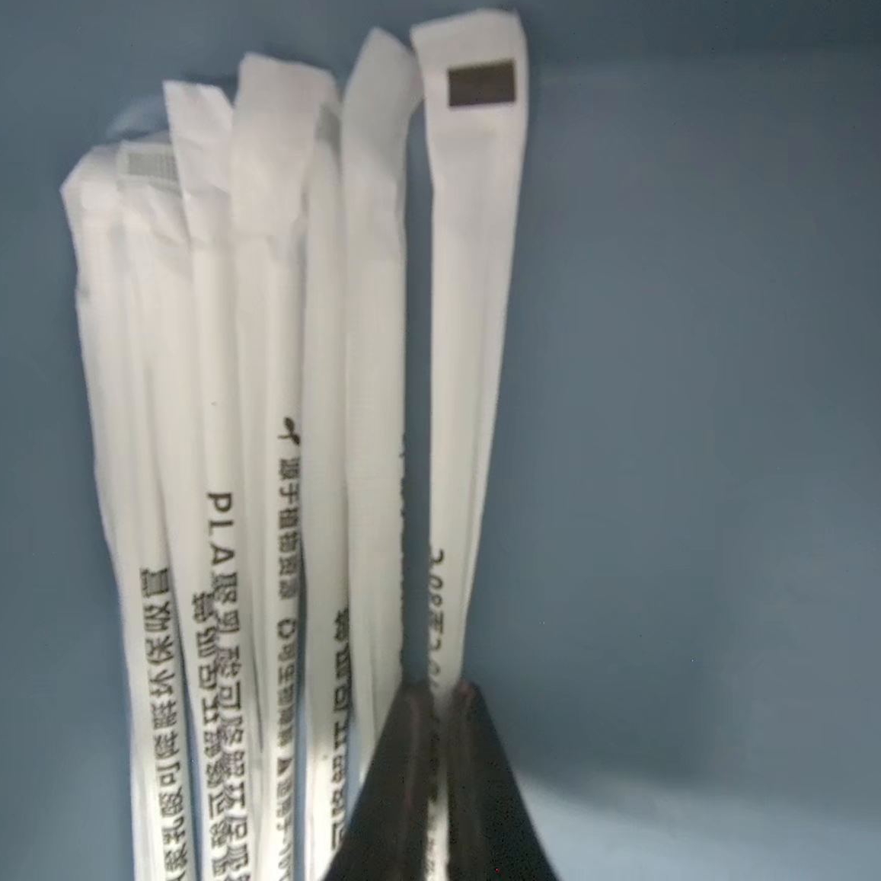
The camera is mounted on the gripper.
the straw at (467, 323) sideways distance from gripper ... 0.005 m to the right
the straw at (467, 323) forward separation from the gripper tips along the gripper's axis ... 0.018 m
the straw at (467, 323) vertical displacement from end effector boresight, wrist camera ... 0.064 m up
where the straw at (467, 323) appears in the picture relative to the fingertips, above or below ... above
